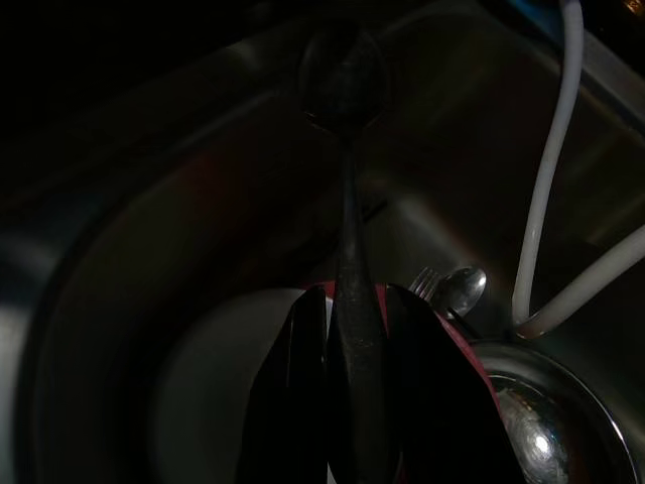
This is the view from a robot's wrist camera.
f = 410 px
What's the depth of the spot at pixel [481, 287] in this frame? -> About 15.9 in from the camera.
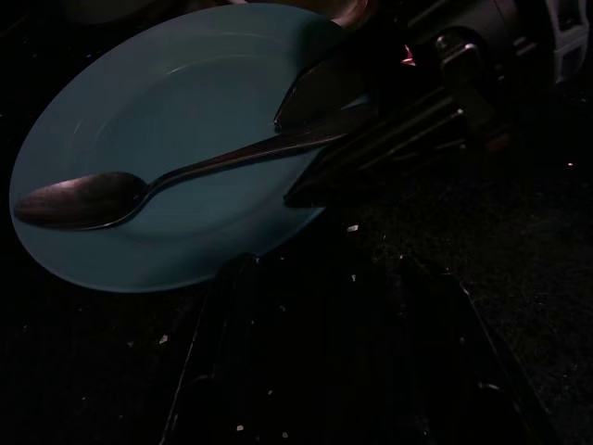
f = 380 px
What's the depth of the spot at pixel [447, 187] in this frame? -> About 6.8 in from the camera.
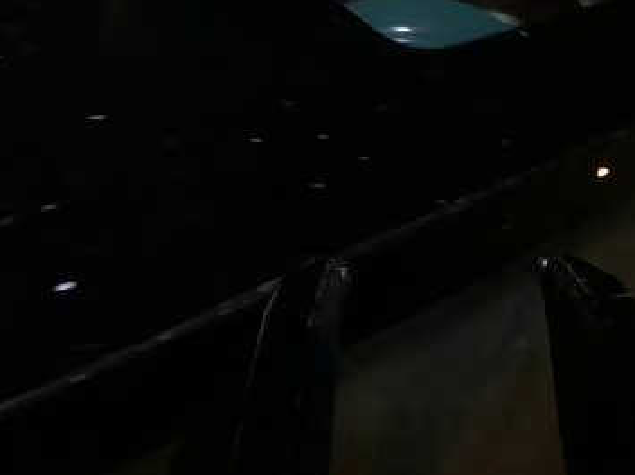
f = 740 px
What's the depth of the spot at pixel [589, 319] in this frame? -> About 3.6 in from the camera.
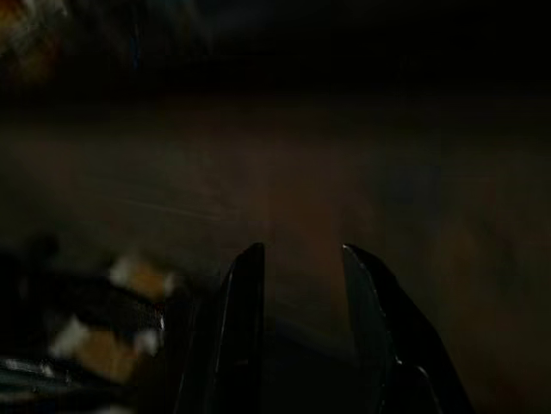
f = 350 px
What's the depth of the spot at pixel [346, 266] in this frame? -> About 4.1 in from the camera.
